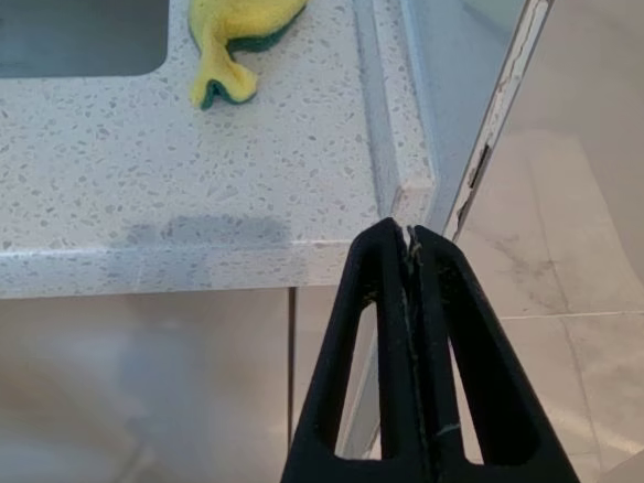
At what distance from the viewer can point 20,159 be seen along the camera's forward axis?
321 mm

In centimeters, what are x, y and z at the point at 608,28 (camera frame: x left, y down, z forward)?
(-7.2, -5.4, 18.1)

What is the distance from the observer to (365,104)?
347 millimetres

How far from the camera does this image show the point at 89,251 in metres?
0.299

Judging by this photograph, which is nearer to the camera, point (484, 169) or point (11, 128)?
point (484, 169)

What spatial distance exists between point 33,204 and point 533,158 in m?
0.208

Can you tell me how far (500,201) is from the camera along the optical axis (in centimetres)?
25.1

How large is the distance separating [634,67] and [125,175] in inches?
8.45

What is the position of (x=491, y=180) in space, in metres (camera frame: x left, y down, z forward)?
(-0.057, -0.020, 0.240)

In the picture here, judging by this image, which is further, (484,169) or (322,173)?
(322,173)

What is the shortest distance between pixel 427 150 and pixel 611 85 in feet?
0.306

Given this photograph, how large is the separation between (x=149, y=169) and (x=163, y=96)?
4.3 cm

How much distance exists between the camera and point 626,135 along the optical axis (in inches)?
8.58

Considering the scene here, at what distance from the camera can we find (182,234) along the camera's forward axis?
305mm

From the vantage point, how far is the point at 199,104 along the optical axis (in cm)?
33.8

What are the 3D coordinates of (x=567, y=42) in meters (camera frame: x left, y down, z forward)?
(-0.063, -0.051, 0.185)

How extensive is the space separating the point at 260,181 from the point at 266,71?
67 mm

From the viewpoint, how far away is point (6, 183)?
31.4 cm

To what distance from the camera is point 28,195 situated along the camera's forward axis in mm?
311

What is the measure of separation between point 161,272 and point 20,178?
2.99 inches
